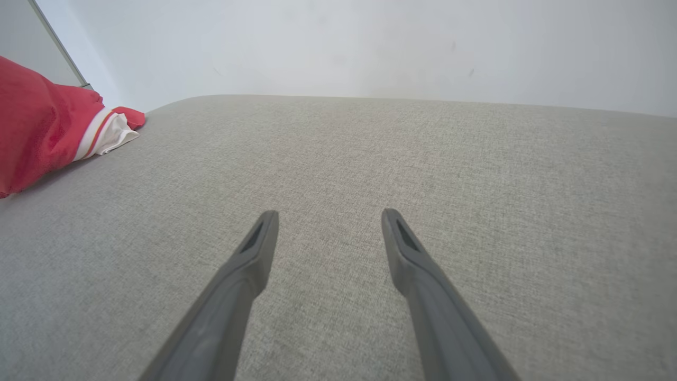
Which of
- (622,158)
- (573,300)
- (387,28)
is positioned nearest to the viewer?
(573,300)

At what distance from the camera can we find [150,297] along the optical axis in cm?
14.4

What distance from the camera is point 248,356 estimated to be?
0.370 feet

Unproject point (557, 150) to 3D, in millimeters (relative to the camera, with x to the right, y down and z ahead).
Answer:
(157, -44, 181)

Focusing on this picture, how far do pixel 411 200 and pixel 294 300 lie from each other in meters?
0.09

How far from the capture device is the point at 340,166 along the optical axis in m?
0.20

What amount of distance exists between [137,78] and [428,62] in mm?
905

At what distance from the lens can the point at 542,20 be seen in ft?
1.11

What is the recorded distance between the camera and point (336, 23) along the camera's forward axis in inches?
18.08

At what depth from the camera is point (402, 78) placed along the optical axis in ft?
1.53

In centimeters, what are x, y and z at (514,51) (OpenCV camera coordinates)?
(26.1, -23.7, 37.3)

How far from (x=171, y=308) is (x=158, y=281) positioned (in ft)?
0.08

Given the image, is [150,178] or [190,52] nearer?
[150,178]

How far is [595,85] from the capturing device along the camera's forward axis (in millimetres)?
350

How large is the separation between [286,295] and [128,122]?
15.55 inches

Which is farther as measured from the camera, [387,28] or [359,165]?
[387,28]

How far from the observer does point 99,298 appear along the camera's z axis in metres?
0.15

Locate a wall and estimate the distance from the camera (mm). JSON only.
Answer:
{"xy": [338, 42], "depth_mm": 477}
